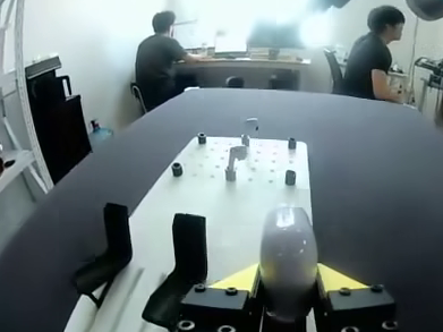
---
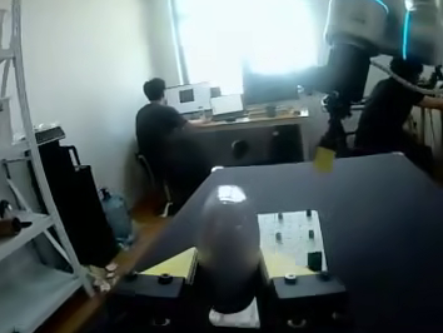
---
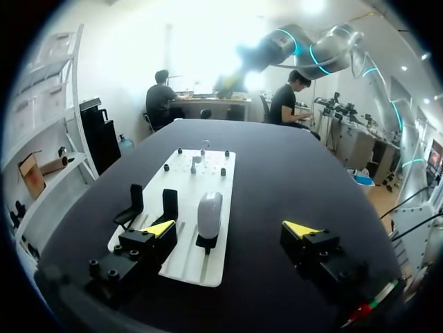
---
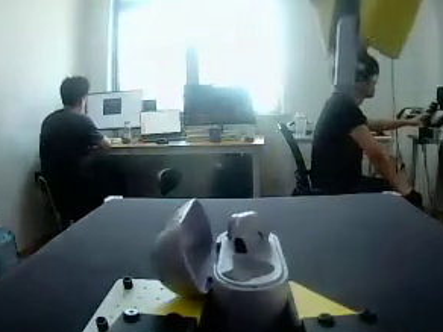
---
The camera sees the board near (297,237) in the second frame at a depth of 45.4 centimetres.
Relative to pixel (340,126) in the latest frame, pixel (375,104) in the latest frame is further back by 126.8 centimetres.
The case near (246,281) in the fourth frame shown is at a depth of 9.6 centimetres.
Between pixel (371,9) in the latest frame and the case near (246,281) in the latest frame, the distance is 10.3 centimetres.
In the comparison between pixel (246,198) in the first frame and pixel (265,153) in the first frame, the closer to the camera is pixel (246,198) in the first frame.
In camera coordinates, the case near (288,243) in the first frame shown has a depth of 7.9 centimetres.
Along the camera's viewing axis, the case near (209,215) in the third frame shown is 13.6 centimetres out.
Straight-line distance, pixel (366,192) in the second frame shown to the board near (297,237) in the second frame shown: 25.2 centimetres.
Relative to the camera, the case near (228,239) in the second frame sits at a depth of 9.7 centimetres.
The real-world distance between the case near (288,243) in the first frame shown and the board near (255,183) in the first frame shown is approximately 15.4 centimetres.
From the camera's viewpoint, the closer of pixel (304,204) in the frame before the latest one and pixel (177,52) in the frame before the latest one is pixel (304,204) in the frame before the latest one.
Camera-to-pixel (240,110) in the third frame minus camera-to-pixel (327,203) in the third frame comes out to 180.5 centimetres.
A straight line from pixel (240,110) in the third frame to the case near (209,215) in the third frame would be 210.9 centimetres long.
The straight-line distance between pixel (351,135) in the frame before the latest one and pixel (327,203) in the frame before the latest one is 168.8 centimetres.
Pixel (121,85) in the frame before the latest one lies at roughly 140.0 centimetres from the camera.
